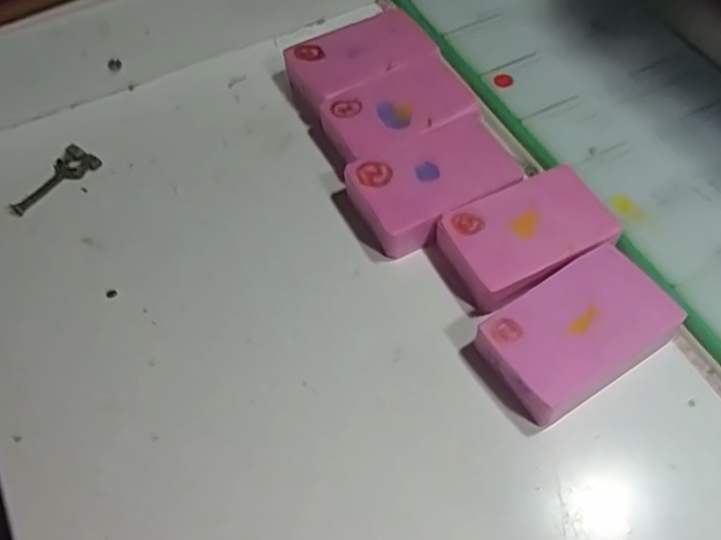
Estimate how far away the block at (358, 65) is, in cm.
32.7
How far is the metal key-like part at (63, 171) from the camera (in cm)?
30.1
